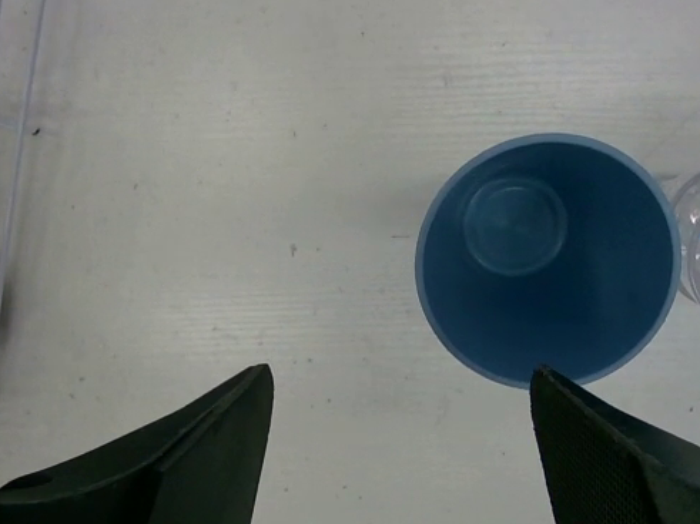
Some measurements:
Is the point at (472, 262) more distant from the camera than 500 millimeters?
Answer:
No.
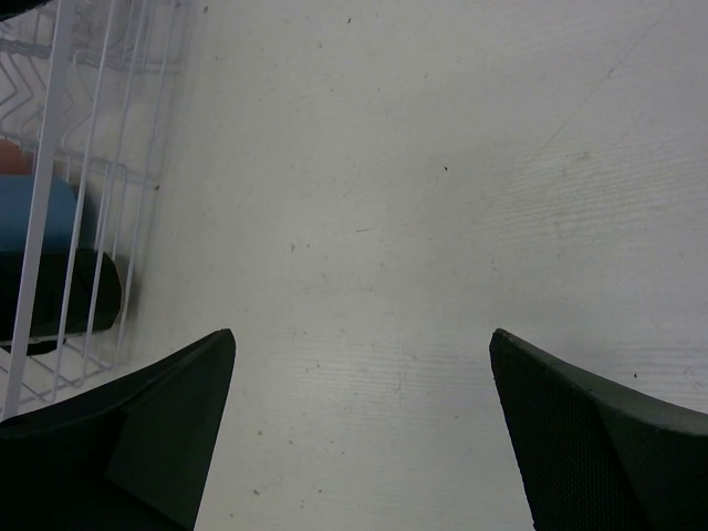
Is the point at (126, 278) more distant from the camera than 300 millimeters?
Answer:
Yes.
